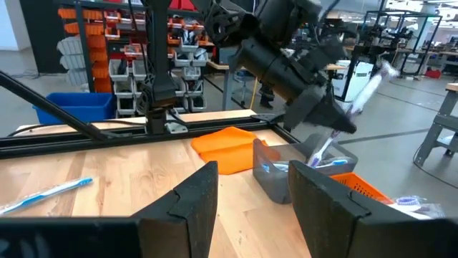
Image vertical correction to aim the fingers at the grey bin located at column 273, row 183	Down.
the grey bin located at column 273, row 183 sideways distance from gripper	Right: 3 in.
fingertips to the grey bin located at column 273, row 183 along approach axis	11 in.
